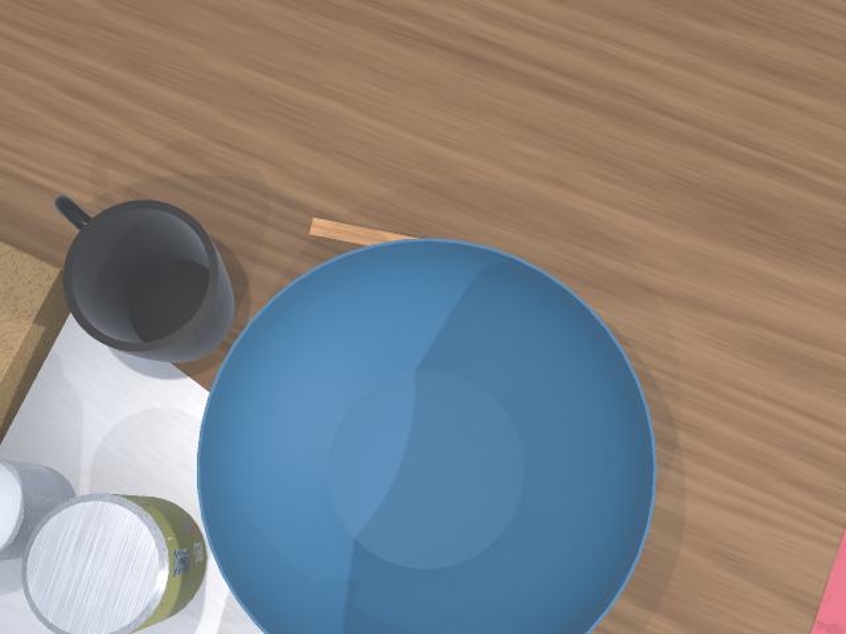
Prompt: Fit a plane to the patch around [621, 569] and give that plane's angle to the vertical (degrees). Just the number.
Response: 7

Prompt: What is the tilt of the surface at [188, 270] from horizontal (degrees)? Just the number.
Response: 0

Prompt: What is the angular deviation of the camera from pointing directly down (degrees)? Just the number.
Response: 10

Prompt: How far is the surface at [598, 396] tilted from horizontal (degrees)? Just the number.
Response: 57

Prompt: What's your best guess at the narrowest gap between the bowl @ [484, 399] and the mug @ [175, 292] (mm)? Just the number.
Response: 19

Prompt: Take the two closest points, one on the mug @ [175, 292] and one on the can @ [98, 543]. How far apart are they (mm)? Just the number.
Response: 74

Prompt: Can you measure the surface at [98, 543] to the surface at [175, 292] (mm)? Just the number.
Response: 181

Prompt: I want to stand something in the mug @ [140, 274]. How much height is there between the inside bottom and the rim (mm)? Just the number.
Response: 93

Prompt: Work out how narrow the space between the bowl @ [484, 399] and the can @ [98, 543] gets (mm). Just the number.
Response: 18

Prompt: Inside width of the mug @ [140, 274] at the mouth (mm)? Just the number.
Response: 73

